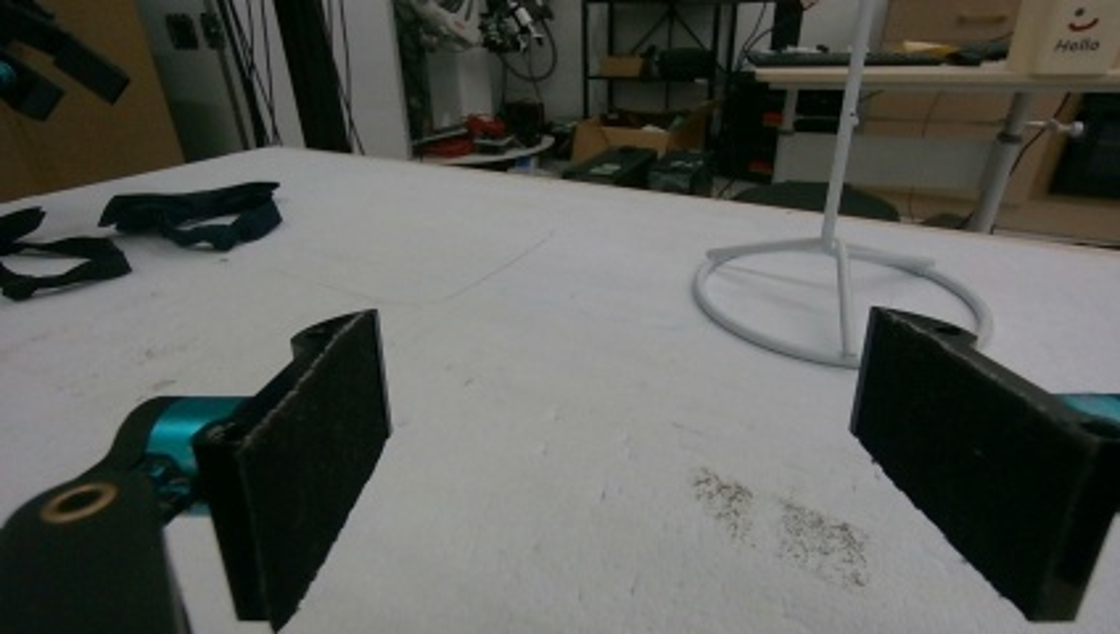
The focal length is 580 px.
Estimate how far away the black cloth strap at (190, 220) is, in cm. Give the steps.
Actual size ~ 11.3 cm
Edges: (118, 228), (278, 212)
Size in pixels = sqrt((278 - 118)**2 + (228 - 212)**2) = 161 px
Depth = focal length * actual size / size in pixels = 580 * 11.3 / 161 = 40.7 cm
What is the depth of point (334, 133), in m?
1.424
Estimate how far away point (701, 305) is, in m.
0.288
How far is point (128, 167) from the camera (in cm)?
169.5
